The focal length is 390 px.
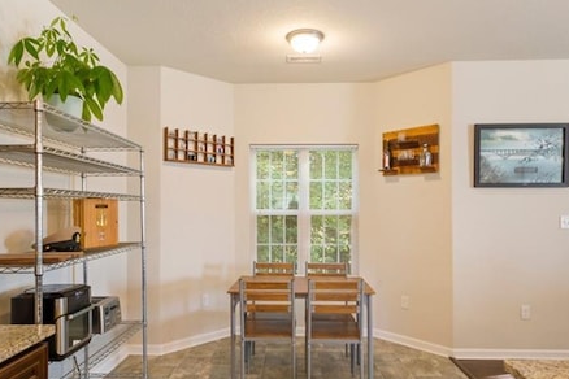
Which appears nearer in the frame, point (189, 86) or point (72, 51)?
point (72, 51)

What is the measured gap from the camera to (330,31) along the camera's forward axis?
2.90 meters

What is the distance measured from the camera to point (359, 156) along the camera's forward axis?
4110 millimetres

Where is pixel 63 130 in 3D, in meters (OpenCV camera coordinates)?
(-1.21, -0.32, 2.15)

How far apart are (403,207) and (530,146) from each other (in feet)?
3.86

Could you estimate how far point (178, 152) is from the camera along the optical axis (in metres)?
3.63

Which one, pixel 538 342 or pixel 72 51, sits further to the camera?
pixel 538 342

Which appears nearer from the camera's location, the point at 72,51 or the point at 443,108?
the point at 72,51

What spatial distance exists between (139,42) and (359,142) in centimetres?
225

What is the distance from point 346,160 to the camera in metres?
4.20

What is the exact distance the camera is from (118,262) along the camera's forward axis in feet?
10.9

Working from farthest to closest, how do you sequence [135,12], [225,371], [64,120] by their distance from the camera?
[225,371] > [135,12] > [64,120]

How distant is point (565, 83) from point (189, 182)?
3464 mm

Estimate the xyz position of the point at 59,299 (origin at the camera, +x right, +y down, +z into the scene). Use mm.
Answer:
(-1087, 530, 1862)

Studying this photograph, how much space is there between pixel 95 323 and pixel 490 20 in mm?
3165

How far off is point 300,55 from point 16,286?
2.59 metres

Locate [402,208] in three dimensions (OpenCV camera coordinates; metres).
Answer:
(1.13, 0.19, 3.83)

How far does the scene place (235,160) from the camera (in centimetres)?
409

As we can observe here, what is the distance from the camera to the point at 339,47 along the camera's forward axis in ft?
10.5

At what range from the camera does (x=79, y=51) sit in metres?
2.87

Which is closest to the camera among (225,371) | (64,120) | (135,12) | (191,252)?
(64,120)

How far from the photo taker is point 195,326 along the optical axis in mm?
3718

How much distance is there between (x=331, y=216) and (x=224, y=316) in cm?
151
